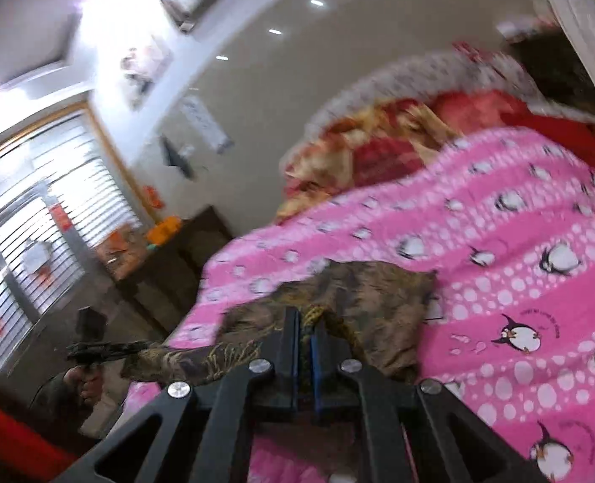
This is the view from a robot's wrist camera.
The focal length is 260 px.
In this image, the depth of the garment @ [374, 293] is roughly 354 mm.
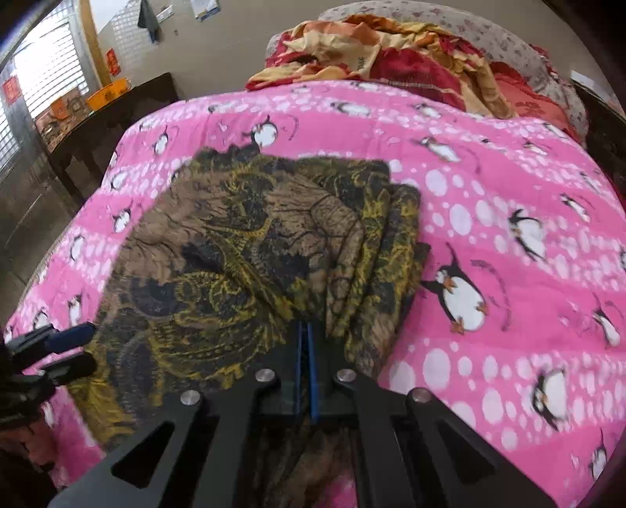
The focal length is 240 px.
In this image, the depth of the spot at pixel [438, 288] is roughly 142 mm.
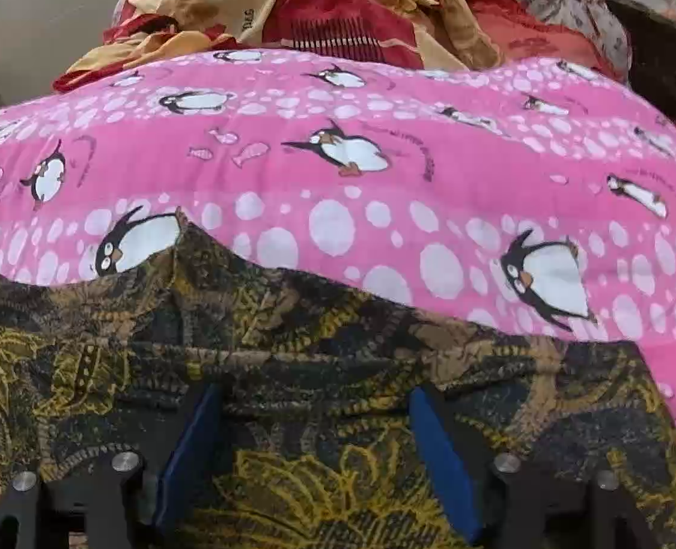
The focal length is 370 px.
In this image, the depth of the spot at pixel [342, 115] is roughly 211 mm.
